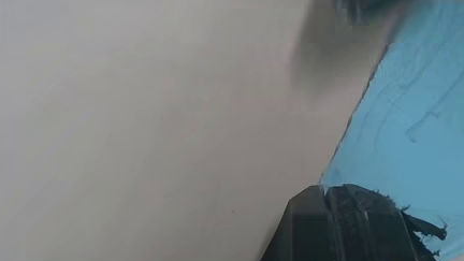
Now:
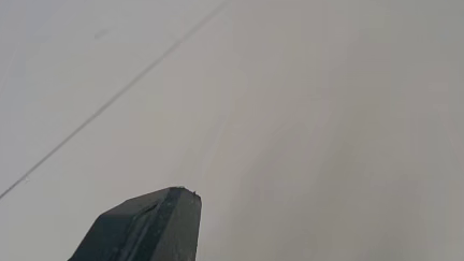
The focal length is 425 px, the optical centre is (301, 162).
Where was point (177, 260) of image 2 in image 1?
on the gripper
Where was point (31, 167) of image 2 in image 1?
out of view
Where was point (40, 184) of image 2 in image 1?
out of view
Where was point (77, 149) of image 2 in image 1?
out of view
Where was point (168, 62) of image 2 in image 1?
out of view
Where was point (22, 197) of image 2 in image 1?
out of view
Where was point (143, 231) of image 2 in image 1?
on the gripper
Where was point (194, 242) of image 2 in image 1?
on the gripper
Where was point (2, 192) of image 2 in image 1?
out of view
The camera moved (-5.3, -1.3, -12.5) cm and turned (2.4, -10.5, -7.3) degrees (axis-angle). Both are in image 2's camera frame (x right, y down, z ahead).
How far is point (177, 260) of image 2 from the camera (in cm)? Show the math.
Same point in image 1: it moves with the camera, so can't triangulate
Depth ≈ 8.1 cm
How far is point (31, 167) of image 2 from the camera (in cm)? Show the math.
Same point in image 1: out of view, so can't triangulate
Depth ≈ 24.9 cm
